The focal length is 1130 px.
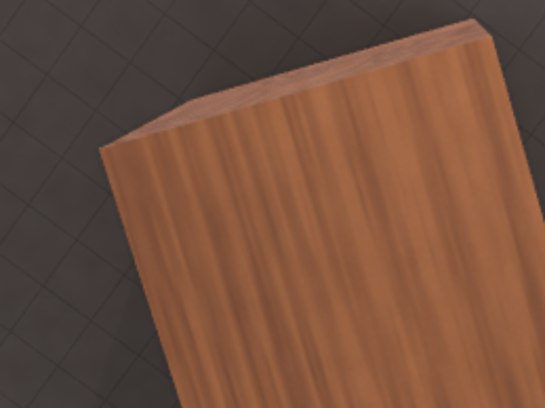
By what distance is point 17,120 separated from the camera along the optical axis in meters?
0.217

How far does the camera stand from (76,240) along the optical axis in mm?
220

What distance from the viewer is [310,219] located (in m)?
0.152

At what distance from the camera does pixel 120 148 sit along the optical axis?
154 millimetres

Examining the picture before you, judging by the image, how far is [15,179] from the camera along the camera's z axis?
0.219 m

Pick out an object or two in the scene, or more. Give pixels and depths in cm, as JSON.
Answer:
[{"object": "block", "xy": [375, 335], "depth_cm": 15.4}]

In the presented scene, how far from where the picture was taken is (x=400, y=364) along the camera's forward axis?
15.4cm
